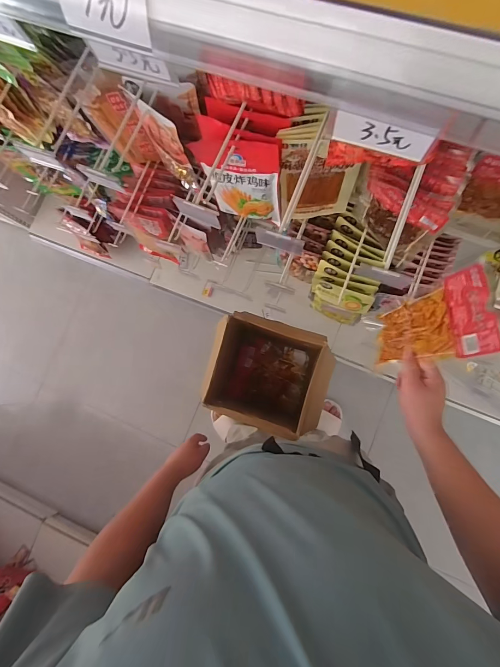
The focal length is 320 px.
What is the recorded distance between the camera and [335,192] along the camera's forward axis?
2.422 feet

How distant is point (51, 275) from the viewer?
6.589 feet

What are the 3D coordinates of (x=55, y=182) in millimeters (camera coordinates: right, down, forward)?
(-713, -554, 1188)

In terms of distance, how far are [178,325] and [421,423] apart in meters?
1.700

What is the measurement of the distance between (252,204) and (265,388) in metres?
0.579

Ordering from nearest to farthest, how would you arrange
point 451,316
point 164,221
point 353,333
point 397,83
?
point 397,83 < point 451,316 < point 164,221 < point 353,333

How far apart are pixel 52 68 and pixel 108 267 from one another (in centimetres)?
118.6

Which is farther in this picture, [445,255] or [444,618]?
[445,255]

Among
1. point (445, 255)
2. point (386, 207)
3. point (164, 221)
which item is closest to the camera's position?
point (386, 207)

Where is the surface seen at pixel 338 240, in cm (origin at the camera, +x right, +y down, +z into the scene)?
(24.4, -25.6, 88.9)

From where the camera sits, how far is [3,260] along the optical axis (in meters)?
1.895

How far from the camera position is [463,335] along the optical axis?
1.672 feet

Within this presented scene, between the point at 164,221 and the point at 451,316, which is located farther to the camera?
the point at 164,221

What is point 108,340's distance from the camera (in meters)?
1.972

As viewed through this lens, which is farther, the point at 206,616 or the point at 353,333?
the point at 353,333

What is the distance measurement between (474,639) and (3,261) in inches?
94.55

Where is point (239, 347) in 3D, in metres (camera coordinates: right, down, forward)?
(-0.036, 0.048, 1.079)

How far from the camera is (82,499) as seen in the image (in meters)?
1.742

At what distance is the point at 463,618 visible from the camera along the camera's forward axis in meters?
0.233

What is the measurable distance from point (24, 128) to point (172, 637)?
1.142 metres

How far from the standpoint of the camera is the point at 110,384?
1.968 m

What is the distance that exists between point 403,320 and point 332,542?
0.430m

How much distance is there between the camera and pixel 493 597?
15.79 inches
